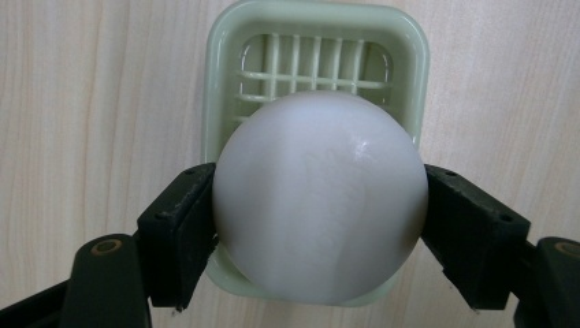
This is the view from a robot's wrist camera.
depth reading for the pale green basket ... 12.6 cm
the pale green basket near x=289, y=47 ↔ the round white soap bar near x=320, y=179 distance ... 7.5 cm
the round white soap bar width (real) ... 5.7 cm
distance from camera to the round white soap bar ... 7.3 cm
